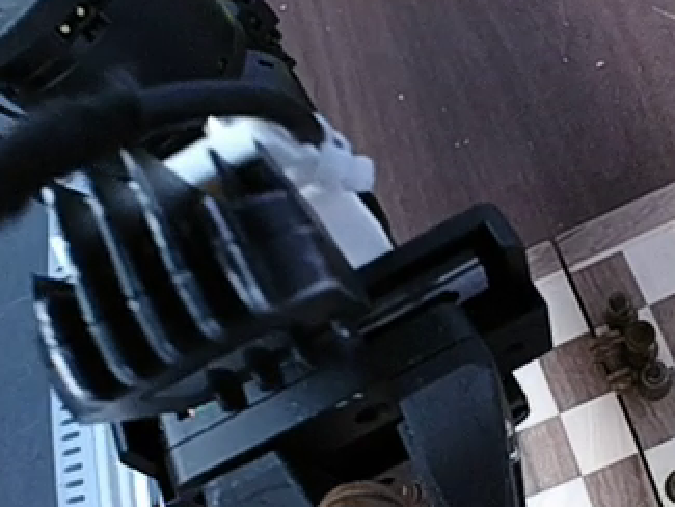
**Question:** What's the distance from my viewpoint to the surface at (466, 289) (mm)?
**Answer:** ~149 millimeters

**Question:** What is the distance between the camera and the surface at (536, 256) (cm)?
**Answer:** ~33.6 centimeters

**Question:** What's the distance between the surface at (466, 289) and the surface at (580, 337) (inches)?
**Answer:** ~7.4 inches

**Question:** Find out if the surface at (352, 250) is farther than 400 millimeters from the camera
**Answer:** no

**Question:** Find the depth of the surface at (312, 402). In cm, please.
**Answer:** ~13.9 centimeters

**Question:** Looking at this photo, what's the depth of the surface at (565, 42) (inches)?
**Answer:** ~15.8 inches

